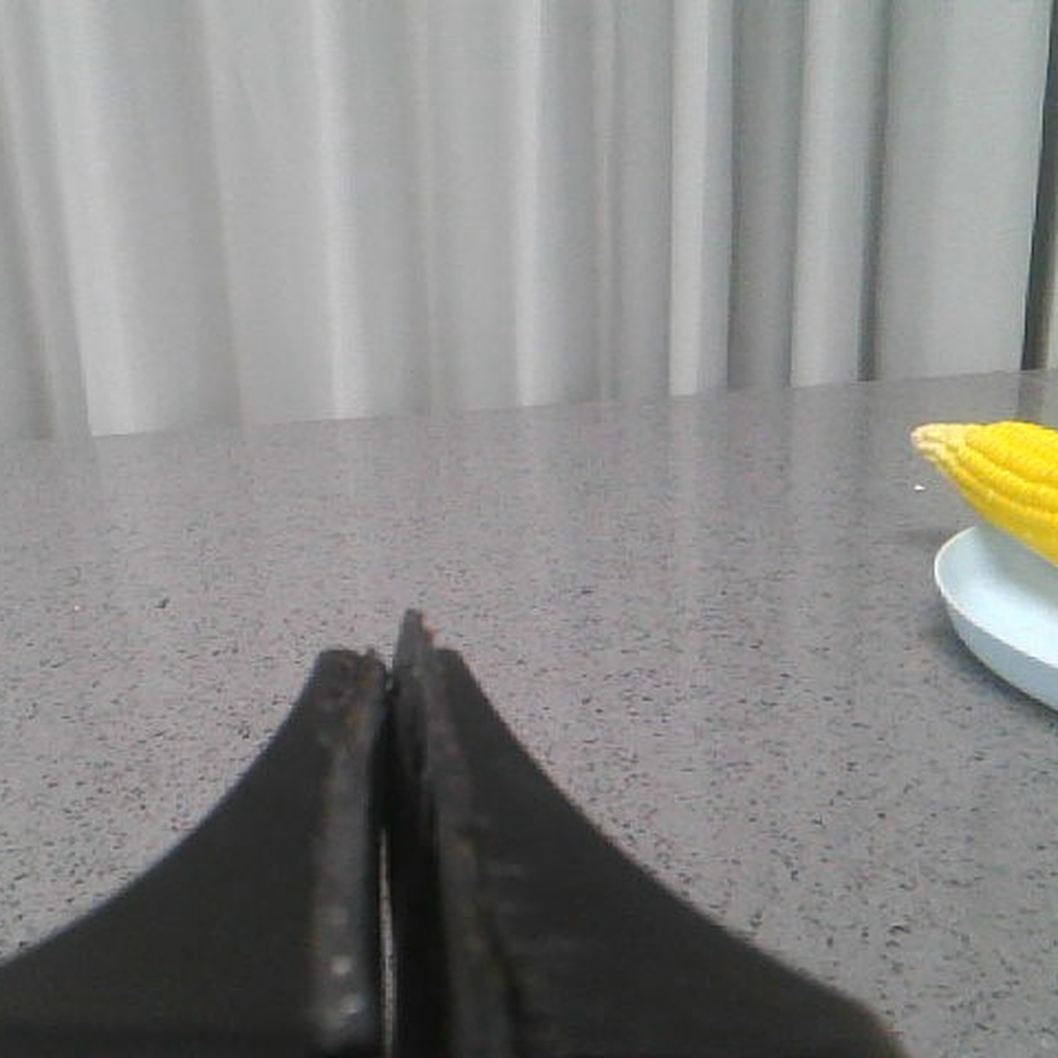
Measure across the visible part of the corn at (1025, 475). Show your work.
Real span ≈ 3.9 cm
Edge pixels: (994, 524), (1054, 432)
Span in pixels = sqrt((1054 - 994)^2 + (524 - 432)^2) = 110 px
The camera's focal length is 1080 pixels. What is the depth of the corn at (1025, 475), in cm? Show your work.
Distance from the camera = focal length * real span / span in pixels = 1080 * 3.9 / 110 = 38.3 cm
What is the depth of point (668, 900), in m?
0.072
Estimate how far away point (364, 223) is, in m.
0.728
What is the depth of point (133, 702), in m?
0.373
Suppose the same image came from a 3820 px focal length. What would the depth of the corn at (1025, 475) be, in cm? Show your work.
Distance from the camera = focal length * real span / span in pixels = 3820 * 3.9 / 110 = 135.4 cm
